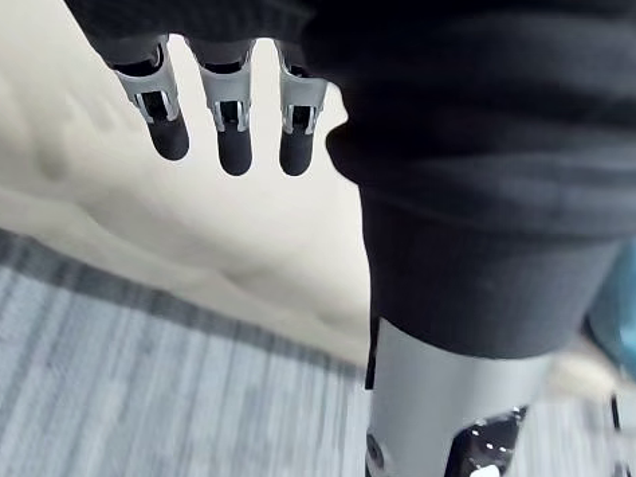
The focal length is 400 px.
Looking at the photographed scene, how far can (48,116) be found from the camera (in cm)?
26.1

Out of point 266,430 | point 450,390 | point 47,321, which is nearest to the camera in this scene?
point 450,390

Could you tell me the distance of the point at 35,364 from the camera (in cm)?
58.5

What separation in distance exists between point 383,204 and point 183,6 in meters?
0.053

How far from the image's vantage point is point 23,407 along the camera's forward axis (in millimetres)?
560

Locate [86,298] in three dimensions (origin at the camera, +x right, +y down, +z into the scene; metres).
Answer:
(-0.373, 0.097, 0.652)

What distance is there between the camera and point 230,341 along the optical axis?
2.622 feet

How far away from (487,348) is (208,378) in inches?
30.52

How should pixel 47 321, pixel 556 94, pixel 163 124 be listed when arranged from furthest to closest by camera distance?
pixel 47 321
pixel 163 124
pixel 556 94

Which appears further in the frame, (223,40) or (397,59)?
(223,40)

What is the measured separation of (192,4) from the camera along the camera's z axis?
0.073 meters

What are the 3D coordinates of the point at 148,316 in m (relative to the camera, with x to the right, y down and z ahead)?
(-0.297, 0.135, 0.711)

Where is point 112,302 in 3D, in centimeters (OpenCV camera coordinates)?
(-34.3, 10.7, 67.5)

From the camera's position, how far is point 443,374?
0.065 m

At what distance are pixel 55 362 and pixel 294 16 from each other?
694 millimetres

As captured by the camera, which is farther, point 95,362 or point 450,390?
point 95,362

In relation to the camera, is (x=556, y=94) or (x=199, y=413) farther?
(x=199, y=413)

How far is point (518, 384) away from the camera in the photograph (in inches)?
2.55

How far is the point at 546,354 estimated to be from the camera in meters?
0.064

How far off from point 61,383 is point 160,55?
644mm

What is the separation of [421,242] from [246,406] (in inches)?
32.55

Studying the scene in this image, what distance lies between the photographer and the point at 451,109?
4.9 cm
